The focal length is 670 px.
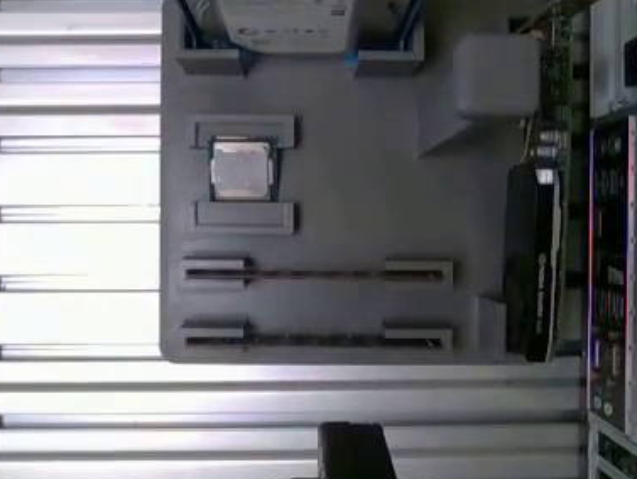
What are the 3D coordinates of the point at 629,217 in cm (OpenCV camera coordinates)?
(15.0, -1.1, 32.4)

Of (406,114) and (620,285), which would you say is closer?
(620,285)

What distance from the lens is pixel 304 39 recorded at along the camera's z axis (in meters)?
0.336

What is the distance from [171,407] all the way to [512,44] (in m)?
0.266

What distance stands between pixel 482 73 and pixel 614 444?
0.216 m

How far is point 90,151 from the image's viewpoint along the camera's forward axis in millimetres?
375

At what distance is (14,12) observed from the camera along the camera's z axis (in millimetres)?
372

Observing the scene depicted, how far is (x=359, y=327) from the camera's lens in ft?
1.222

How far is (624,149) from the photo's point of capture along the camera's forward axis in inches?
13.03

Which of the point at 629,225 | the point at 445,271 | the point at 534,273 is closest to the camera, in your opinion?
the point at 534,273

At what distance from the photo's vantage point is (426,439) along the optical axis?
382mm

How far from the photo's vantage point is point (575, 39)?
38.0 cm

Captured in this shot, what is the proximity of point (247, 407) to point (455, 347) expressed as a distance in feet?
0.401

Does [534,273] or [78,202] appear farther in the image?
[78,202]

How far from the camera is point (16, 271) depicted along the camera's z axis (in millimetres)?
375

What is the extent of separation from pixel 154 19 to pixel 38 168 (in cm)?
10.7

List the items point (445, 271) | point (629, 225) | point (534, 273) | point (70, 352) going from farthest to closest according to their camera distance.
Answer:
point (70, 352), point (445, 271), point (629, 225), point (534, 273)

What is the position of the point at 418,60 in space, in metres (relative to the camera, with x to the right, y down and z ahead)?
(0.050, -0.089, 0.334)

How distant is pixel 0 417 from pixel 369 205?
0.242 meters

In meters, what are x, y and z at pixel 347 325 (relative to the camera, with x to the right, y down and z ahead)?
(0.016, 0.048, 0.372)

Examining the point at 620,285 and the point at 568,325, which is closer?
the point at 620,285

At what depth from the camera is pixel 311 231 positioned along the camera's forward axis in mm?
371
